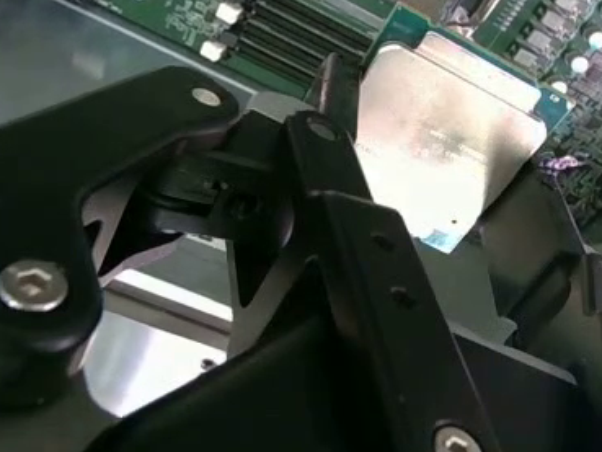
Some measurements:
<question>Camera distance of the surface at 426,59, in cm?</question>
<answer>13.1</answer>
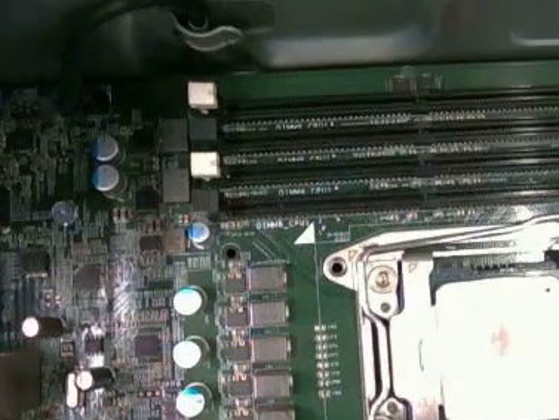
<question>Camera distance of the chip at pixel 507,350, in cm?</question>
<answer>16.2</answer>
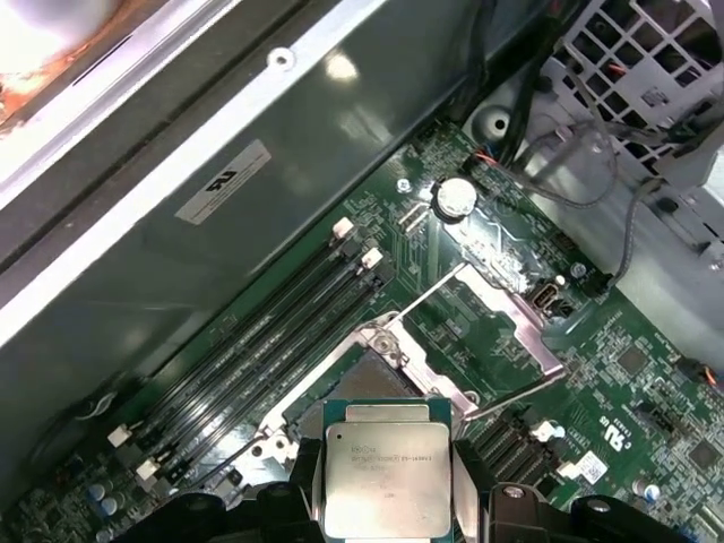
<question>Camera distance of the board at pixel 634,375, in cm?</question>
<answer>22.8</answer>
